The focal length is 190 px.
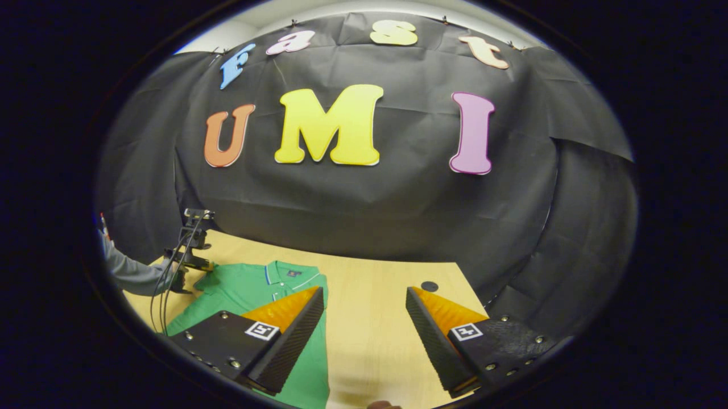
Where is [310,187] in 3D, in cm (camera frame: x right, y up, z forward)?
(-17.8, 8.0, 55.9)

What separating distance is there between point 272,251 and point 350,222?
1.068 ft

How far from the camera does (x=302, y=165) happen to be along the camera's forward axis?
0.545 meters

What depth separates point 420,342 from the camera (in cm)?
27.6

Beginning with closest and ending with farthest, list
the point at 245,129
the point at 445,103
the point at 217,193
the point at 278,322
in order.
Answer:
the point at 278,322
the point at 445,103
the point at 245,129
the point at 217,193

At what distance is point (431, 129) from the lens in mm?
475

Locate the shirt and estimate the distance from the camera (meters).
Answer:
(250, 289), 0.382 meters

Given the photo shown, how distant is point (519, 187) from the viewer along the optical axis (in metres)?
0.476

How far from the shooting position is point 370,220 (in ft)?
1.883

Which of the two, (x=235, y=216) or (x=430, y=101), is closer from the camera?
(x=430, y=101)

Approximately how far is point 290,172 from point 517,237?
88.6cm

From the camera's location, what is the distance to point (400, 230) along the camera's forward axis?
0.579 meters

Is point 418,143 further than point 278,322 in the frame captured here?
Yes

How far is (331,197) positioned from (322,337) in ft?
1.465

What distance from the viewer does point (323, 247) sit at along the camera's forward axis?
0.627 metres

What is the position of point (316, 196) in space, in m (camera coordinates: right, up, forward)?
(-0.158, 0.045, 0.565)

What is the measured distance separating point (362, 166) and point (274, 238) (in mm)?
451

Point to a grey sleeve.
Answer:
[128,272]

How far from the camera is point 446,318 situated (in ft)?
0.284
